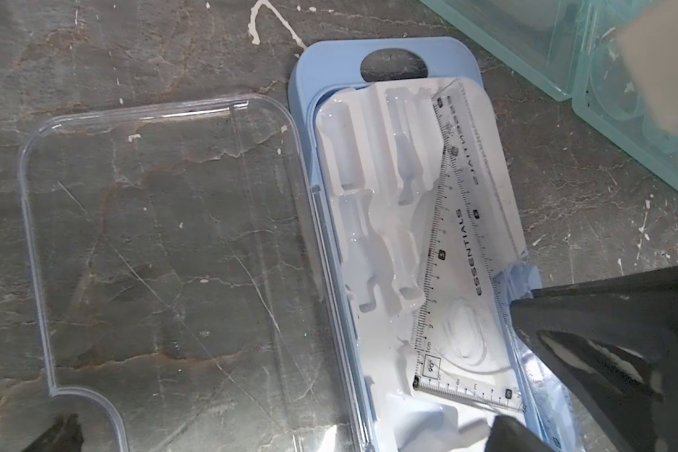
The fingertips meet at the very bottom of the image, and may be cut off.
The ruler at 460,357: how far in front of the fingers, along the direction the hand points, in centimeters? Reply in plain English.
Ignoring sideways offset, the ruler at 460,357 is ahead of the fingertips along the gripper's axis by 7.2 cm.
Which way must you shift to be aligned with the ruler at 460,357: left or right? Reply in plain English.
Aligning the TCP with the ruler at 460,357 requires a shift to the right.
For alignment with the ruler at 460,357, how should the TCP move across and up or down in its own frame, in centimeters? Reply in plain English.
The alignment correction needed for the ruler at 460,357 in the gripper's own frame is 7.7 cm right and 4.6 cm down.
